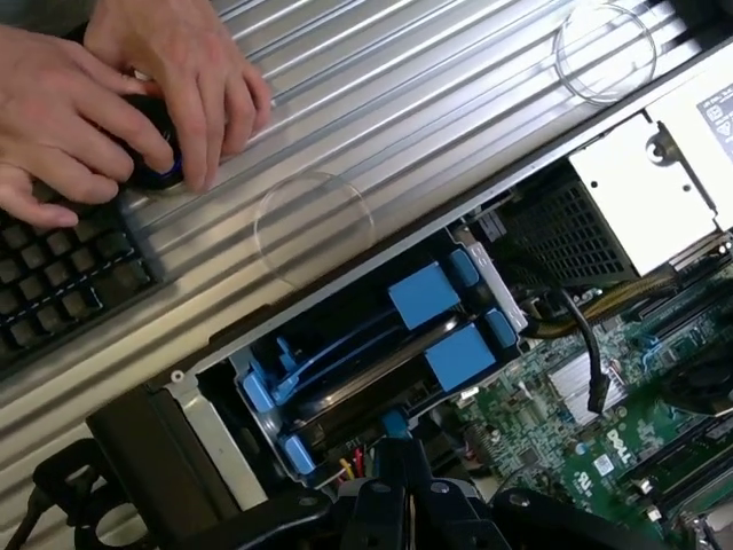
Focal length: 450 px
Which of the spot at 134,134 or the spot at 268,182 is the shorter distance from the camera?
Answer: The spot at 134,134
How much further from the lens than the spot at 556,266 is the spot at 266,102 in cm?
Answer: 8.1 cm
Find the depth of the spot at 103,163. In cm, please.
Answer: 27.6 cm
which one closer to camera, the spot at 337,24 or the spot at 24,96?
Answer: The spot at 24,96
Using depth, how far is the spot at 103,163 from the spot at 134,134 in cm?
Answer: 2.6 cm
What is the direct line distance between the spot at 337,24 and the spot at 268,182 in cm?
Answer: 14.6 cm
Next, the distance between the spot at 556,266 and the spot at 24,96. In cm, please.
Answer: 31.4 cm
